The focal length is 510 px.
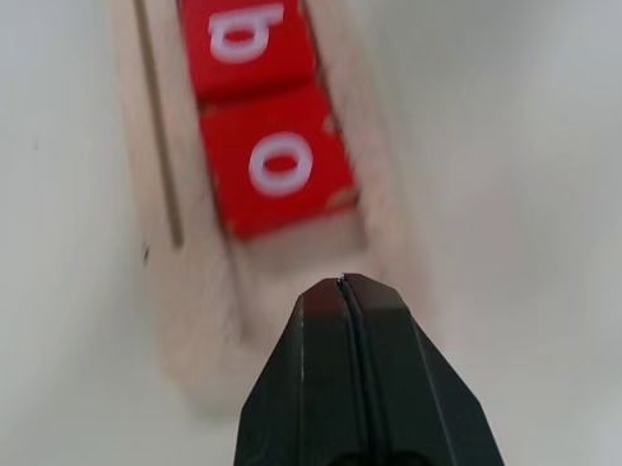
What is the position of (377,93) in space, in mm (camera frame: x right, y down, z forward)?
(17, -36, 132)

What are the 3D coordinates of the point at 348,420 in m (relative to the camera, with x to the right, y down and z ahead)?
(0.005, 0.023, 0.060)

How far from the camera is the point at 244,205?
0.399ft

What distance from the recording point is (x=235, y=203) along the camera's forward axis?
0.122m

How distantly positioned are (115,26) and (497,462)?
142 mm

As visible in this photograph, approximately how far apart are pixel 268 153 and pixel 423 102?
43 mm

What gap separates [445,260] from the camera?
0.120m

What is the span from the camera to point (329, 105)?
0.132 meters

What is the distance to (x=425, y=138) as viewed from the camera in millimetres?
129

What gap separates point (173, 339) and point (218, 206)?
0.034 m

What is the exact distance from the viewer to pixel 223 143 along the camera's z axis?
127 mm

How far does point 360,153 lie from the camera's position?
0.417ft

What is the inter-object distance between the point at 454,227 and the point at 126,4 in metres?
0.110

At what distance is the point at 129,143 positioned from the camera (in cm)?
13.0

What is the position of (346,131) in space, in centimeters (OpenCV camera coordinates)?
(0.9, -2.6, 12.9)

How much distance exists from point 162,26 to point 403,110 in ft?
0.233

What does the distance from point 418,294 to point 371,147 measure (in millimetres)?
39

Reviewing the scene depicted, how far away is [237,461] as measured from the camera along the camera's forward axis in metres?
0.061
